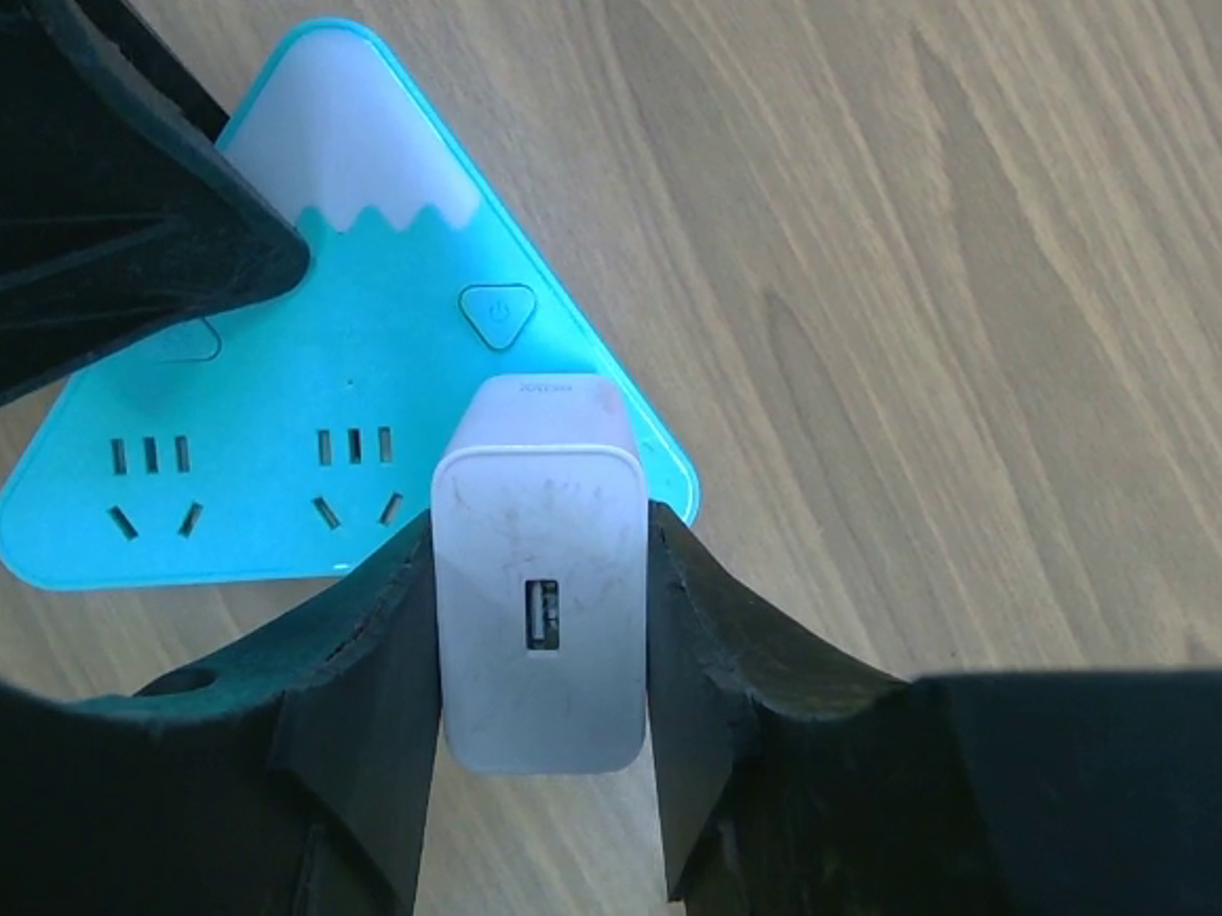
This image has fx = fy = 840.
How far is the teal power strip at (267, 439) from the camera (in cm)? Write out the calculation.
Actual size ≈ 12.0 cm
Opposite edges: (66, 588), (530, 247)
Apparent size = √((530 − 66)² + (588 − 247)²) = 576 px
Depth = focal length × actual size ÷ apparent size = 840 × 12.0 ÷ 576 = 17.5 cm
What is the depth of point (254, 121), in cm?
16.5
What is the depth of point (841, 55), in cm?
23.2
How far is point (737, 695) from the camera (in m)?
0.069
